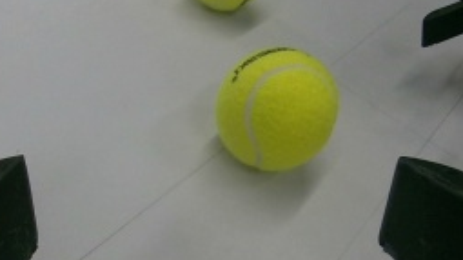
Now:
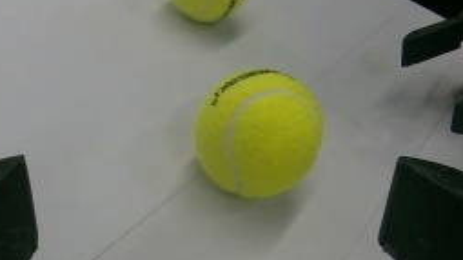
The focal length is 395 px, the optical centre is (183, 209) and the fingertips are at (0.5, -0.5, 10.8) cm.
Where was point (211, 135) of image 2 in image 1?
[231, 110]
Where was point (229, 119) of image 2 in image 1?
[248, 93]
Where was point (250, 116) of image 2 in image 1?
[269, 90]
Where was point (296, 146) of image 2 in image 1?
[313, 118]
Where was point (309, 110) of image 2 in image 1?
[325, 84]
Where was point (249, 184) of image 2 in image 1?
[268, 156]
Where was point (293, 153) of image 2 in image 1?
[310, 125]
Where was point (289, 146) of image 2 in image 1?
[306, 118]
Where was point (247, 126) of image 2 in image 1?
[266, 99]
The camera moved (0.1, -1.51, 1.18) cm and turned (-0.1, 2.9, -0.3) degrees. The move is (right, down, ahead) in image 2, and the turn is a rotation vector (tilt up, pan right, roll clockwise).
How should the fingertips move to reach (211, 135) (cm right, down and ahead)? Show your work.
Match in image 1: (231, 110)
Lens distortion: small
With the camera's turn undone = (231, 110) rotated by (0.1, -2.9, 0.3) degrees = (211, 110)
Disparity in y = 110 − 135 = -25 px
Pixels from centre = 110 − 209 = -99 px
Depth = (focal length × move down − pixels from centre × move ahead) ÷ disparity = (395 × (-1.51) − (-99) × 1.18) ÷ (-25) = (-596.45 − (-116.82)) ÷ (-25) = -479.63 ÷ (-25) = 19.2 cm
Right of the camera = (x − centre x) × depth ÷ focal length = (211 − 183) × 19.2 ÷ 395 = 1.4 cm
Down from the camera = (y − centre y) × depth ÷ focal length = (135 − 209) × 19.2 ÷ 395 = -3.6 cm
From the fingertips = (right, down, depth) − fingertips = (1.4, -3.6, 19.2) − (0.5, -0.5, 10.8) = (0.9, -3.1, 8.4) cm
Is that point where the fingertips would close? no
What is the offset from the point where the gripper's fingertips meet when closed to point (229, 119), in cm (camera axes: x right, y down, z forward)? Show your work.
Match in image 1: (248, 93)
Lens distortion: small
With the camera's turn undone = (248, 93) rotated by (0.1, -2.9, 0.3) degrees = (228, 93)
Disparity in y = 93 − 119 = -26 px
Pixels from centre = 93 − 209 = -116 px
Depth = (focal length × move down − pixels from centre × move ahead) ÷ disparity = (395 × (-1.51) − (-116) × 1.18) ÷ (-26) = (-596.45 − (-136.88)) ÷ (-26) = -459.57 ÷ (-26) = 17.7 cm
Right of the camera = (x − centre x) × depth ÷ focal length = (229 − 183) × 17.7 ÷ 395 = 2.1 cm
Down from the camera = (y − centre y) × depth ÷ focal length = (119 − 209) × 17.7 ÷ 395 = -4.0 cm
From the fingertips = (right, down, depth) − fingertips = (2.1, -4.0, 17.7) − (0.5, -0.5, 10.8) = (1.6, -3.5, 6.9) cm
Is that point where the fingertips would close? no
